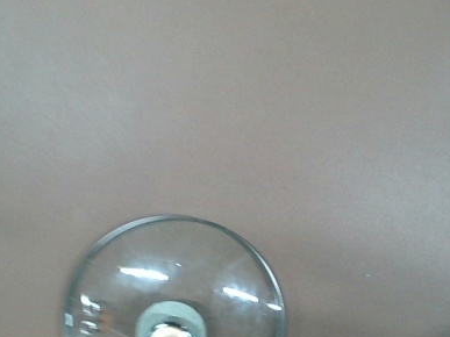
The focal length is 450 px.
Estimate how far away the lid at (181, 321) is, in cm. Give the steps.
True size ≈ 24.3 cm
Edges: (64, 321), (284, 321)
Size in pixels = 284 - 64 = 220 px
Distance = focal length × true size / size in pixels = 450 × 24.3 / 220 = 49.7 cm
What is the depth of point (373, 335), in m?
0.505
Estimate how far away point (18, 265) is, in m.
0.488
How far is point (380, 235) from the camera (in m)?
0.495
